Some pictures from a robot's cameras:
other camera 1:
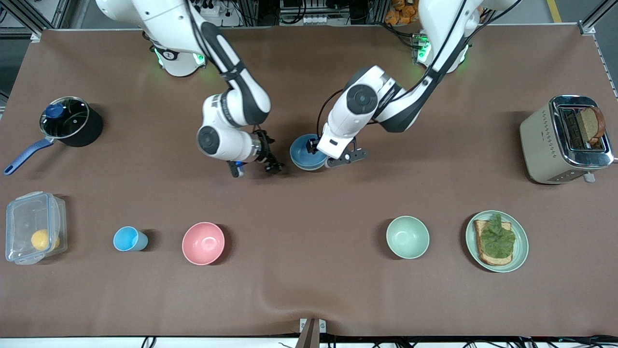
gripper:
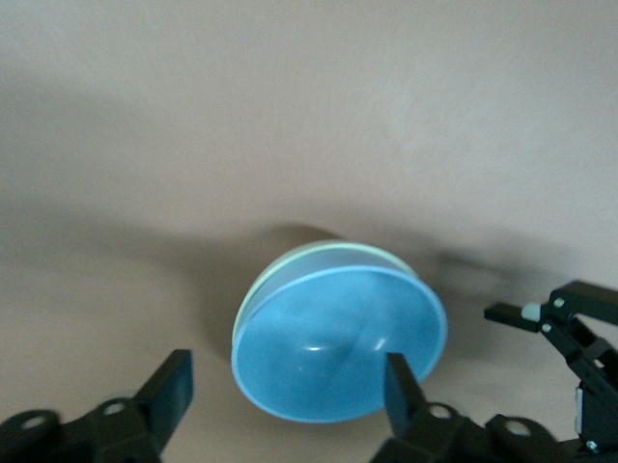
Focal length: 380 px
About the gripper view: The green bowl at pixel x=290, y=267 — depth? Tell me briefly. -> Its depth is about 0.208 metres.
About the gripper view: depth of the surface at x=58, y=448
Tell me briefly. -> I'd say 0.099 metres.
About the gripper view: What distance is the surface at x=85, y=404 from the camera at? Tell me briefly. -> I'd say 0.288 metres.
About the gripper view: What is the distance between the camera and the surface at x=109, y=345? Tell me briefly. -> I'd estimate 0.278 metres.
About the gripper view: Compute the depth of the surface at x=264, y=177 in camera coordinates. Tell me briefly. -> It's about 0.259 metres away.
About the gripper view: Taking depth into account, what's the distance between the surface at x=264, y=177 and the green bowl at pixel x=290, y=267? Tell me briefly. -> Around 0.080 metres, point to point.
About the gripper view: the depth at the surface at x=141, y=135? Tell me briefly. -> Roughly 0.239 metres from the viewpoint.
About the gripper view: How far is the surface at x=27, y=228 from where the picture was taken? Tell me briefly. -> 0.245 metres, roughly.
